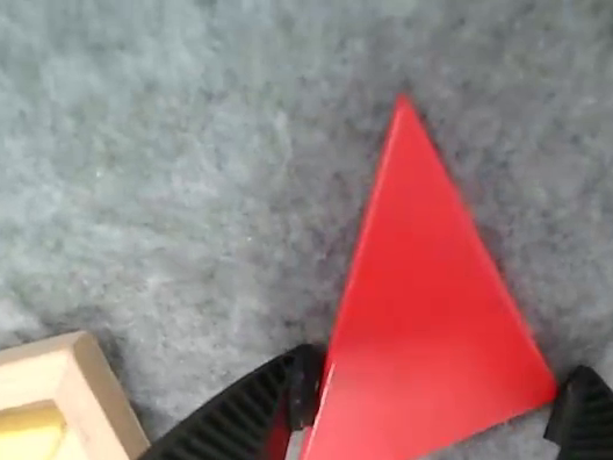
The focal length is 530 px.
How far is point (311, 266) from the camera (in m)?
0.11
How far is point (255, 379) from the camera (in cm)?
10.7
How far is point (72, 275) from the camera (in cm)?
11.7
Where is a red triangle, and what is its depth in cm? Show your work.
Location: (434, 359)
Opposite edges: (343, 303), (540, 356)
Span in pixels = √((540 - 343)² + (356 - 303)²) = 204 px
Physical span ≈ 4.3 cm
Depth = focal length × physical span / span in pixels = 530 × 4.3 / 204 = 11.2 cm
